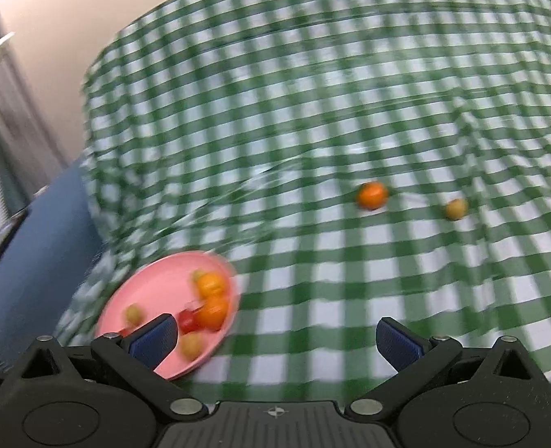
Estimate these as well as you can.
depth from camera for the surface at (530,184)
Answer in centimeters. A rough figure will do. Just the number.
33

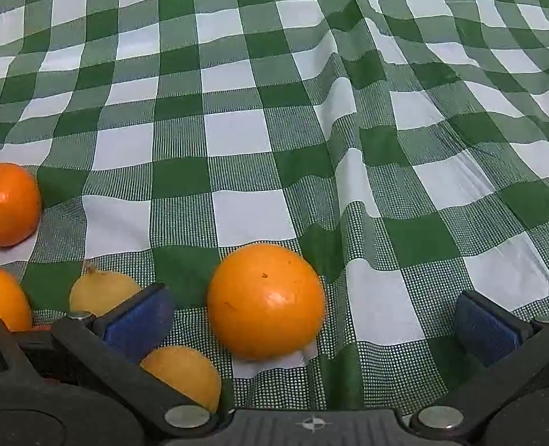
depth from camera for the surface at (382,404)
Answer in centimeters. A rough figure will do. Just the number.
12

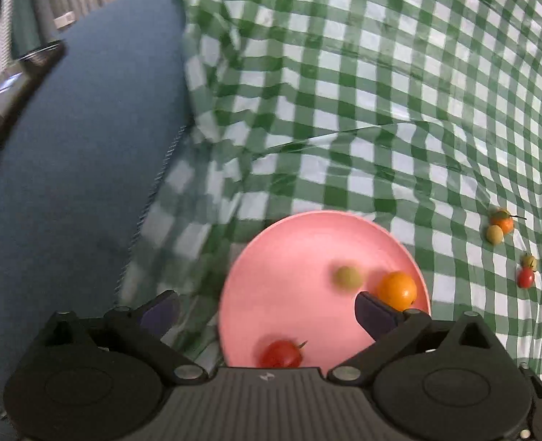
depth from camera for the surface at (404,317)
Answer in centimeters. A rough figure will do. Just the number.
9

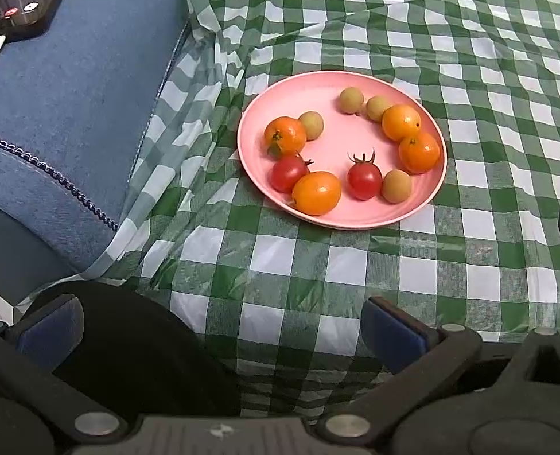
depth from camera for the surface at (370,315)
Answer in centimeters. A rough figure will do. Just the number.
14

